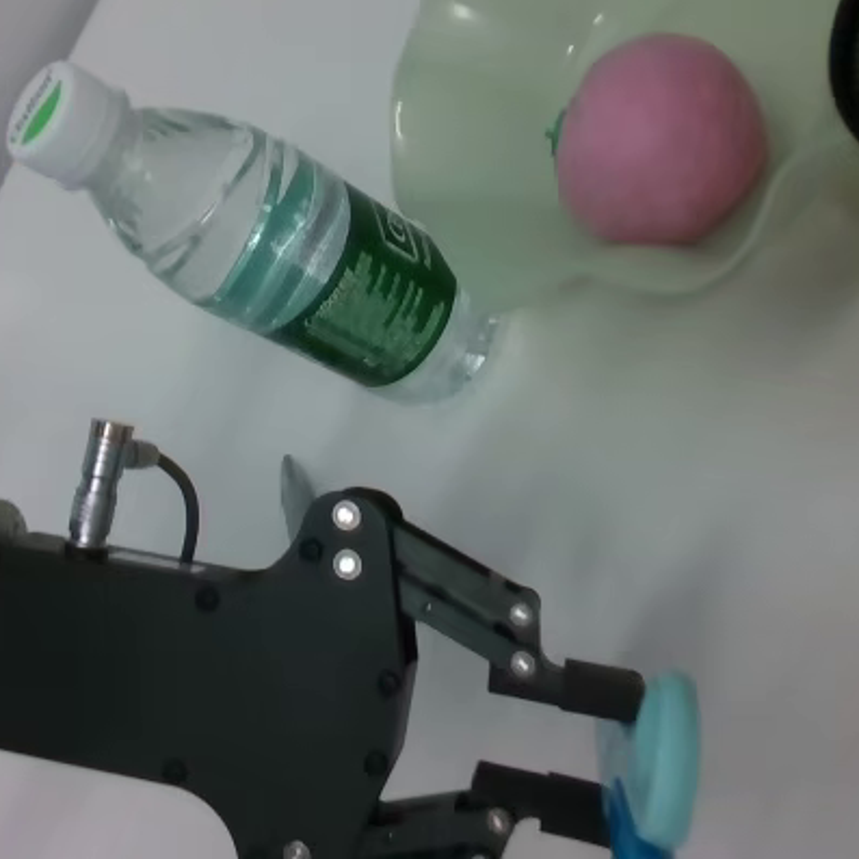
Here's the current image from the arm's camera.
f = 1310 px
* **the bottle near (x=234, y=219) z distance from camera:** 15.6 inches.
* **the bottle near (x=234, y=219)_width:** 2.2 inches.
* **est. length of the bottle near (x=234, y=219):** 7.1 inches.
